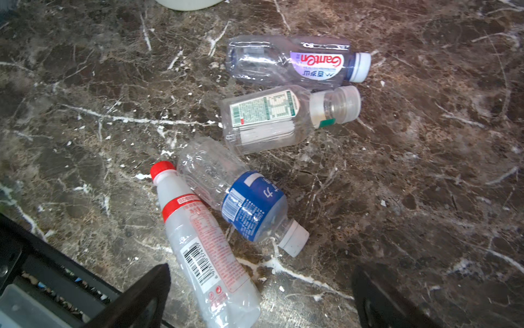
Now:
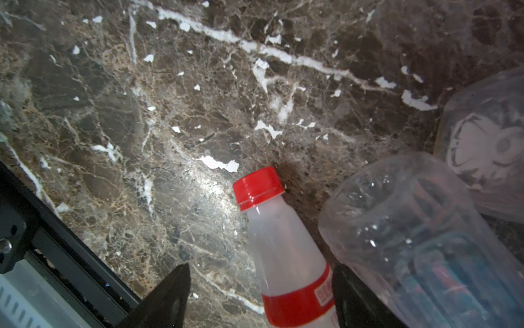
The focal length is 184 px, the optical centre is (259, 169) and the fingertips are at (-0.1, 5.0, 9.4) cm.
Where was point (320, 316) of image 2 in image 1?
[178, 207]
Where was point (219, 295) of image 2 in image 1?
[151, 251]
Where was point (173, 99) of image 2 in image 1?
[120, 152]
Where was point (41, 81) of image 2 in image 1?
[46, 163]
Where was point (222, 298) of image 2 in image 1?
[152, 252]
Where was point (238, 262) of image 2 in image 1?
[160, 225]
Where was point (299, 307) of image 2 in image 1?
[170, 207]
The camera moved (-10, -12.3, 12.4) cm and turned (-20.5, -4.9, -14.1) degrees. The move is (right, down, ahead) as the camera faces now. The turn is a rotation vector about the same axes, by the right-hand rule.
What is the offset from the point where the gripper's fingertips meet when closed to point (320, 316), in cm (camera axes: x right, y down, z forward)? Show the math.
Same point in image 1: (178, 207)
Lens distortion: small
Corrected for the turn = (178, 207) rotated by (20.5, 4.9, 14.1) degrees = (197, 122)
Parallax in y = 122 - 316 = -194 px
Pixels from centre = 122 - 169 = -47 px
Depth = (focal length * move down - pixels from centre * move ahead) / parallax = (184 * (-12.3) - (-47) * 12.4) / (-194) = (-2263.2 - (-582.8)) / (-194) = -1680.4 / (-194) = 8.7 cm
Right of the camera: about 2.9 cm
Down from the camera: about 6.4 cm
Offset = (right, down, depth) - fingertips = (2.9, 6.4, 8.7) - (-0.1, 5.0, 9.4) = (3.0, 1.4, -0.7) cm
Between the fingers? maybe
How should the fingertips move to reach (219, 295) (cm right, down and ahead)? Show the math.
Same point in image 1: (151, 251)
Lens distortion: small
Corrected for the turn = (151, 251) rotated by (20.5, 4.9, 14.1) degrees = (170, 156)
Parallax in y = 156 - 295 = -139 px
Pixels from centre = 156 - 169 = -13 px
Depth = (focal length * move down - pixels from centre * move ahead) / parallax = (184 * (-12.3) - (-13) * 12.4) / (-139) = (-2263.2 - (-161.2)) / (-139) = -2102 / (-139) = 15.1 cm
Right of the camera: about -3.3 cm
Down from the camera: about 9.6 cm
Offset = (right, down, depth) - fingertips = (-3.3, 9.6, 15.1) - (-0.1, 5.0, 9.4) = (-3.2, 4.6, 5.7) cm
Between the fingers? no
